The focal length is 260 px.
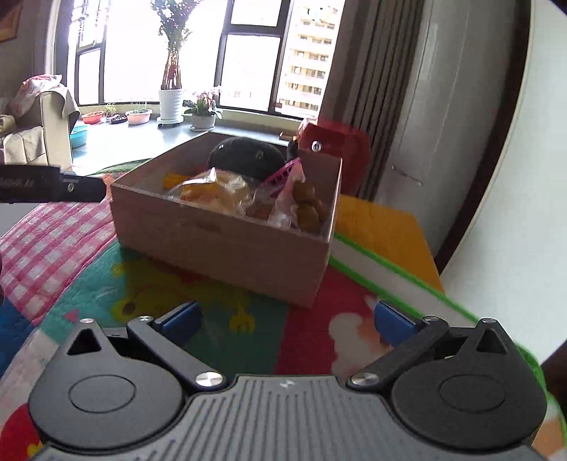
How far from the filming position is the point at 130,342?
0.240ft

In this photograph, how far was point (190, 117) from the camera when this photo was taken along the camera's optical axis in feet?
8.049

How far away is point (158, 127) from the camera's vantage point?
96.70 inches

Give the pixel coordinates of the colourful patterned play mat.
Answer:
[53,241]

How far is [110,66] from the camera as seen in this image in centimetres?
241.5

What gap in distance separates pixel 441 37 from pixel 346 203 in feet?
2.348

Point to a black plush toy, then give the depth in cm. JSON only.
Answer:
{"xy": [248, 158], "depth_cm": 28.3}

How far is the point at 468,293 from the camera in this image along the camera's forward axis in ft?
1.783

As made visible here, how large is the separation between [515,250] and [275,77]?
2.807 meters

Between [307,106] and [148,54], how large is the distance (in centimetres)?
210.7

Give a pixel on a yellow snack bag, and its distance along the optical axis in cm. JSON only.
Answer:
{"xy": [213, 193], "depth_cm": 22.0}

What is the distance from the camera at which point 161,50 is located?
7.486ft

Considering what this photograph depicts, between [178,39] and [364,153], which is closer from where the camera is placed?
[364,153]

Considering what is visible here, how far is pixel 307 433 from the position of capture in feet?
0.132

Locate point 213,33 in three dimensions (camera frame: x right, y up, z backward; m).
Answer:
(-0.839, 2.319, -2.213)

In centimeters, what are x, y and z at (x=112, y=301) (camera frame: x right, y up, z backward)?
(-14.7, -5.2, -18.2)

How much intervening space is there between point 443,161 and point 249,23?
2671 millimetres

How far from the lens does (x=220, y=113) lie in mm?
2448

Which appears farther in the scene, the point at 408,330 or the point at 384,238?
the point at 384,238

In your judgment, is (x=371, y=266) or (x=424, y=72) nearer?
(x=371, y=266)
